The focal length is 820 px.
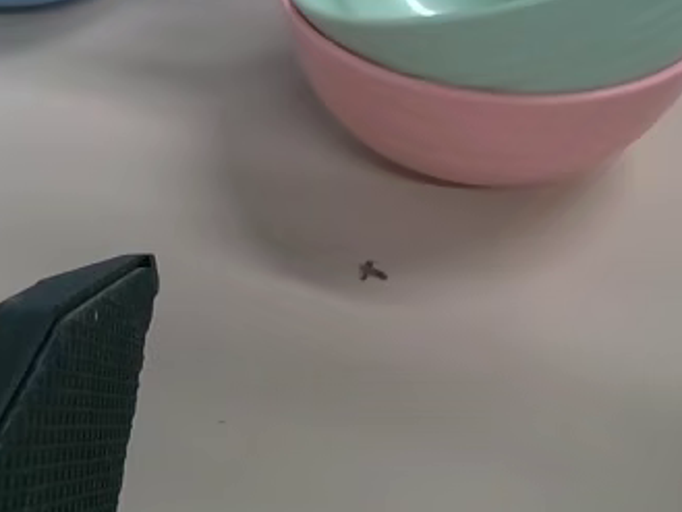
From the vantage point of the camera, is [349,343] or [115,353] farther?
[349,343]

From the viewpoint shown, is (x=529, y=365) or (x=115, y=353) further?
(x=529, y=365)

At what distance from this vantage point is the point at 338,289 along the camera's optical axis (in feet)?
0.766

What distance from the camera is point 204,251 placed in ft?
0.802

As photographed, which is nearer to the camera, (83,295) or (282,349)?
(83,295)

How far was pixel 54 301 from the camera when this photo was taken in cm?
7.8

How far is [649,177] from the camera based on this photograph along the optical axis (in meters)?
0.262

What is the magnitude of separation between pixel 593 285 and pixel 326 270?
0.076 m

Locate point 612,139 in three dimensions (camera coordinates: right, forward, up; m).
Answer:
(0.078, 0.231, 0.033)

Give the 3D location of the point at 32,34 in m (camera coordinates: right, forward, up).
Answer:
(-0.124, 0.326, 0.090)

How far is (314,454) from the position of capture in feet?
0.652

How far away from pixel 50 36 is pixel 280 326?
0.581 ft

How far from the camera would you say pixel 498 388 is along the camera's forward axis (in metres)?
0.209

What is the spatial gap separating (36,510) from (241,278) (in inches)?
6.66

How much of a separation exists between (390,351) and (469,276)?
0.034m

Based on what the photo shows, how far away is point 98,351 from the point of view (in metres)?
0.082

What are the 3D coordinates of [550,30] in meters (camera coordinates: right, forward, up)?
(0.051, 0.196, 0.056)

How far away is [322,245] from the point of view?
0.801ft

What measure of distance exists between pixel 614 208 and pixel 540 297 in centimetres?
4.6

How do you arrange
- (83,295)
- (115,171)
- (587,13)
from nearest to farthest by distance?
(83,295) < (587,13) < (115,171)

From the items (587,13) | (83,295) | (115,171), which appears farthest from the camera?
(115,171)

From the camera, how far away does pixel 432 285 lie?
9.19 inches

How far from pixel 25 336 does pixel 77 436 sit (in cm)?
1.1
